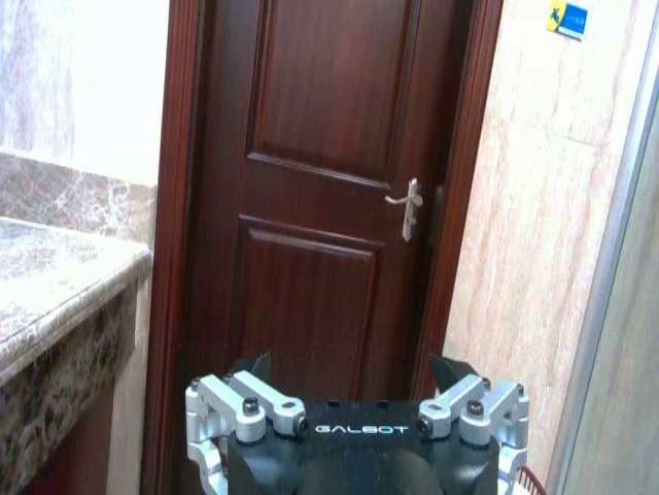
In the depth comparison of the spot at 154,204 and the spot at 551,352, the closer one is the spot at 154,204.
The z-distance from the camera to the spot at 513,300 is 41.0 inches.
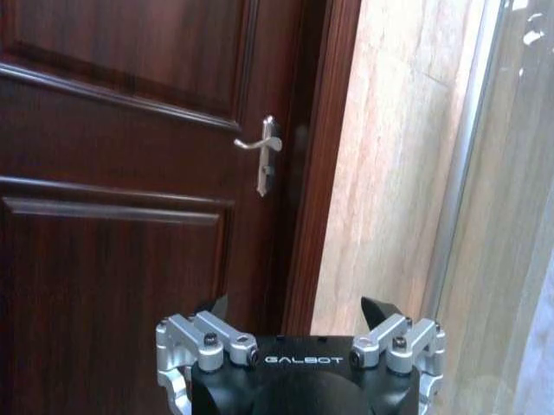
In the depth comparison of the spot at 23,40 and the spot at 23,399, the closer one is the spot at 23,40.
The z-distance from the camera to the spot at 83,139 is 20.5 inches.
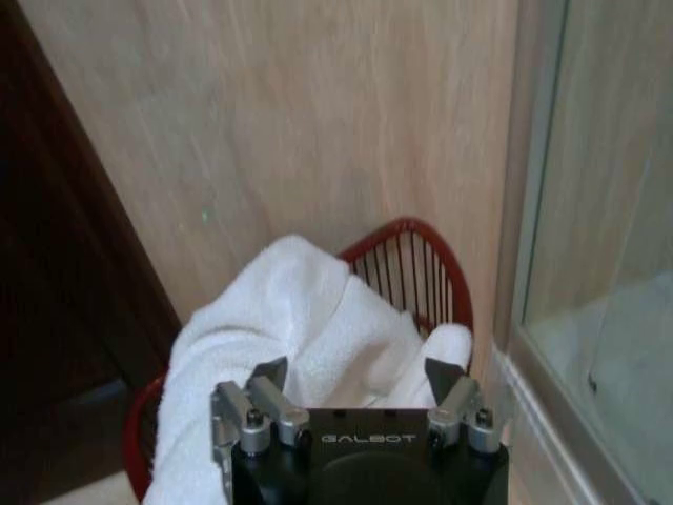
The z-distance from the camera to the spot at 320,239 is 20.0 inches.
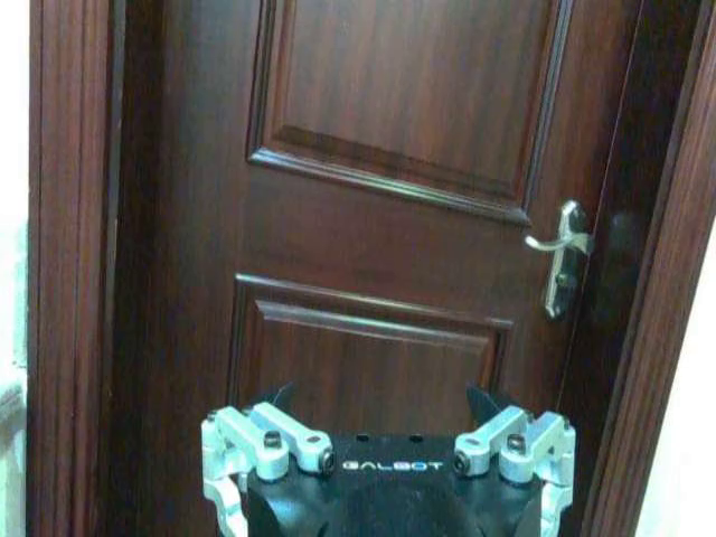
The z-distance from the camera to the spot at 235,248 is 20.7 inches.
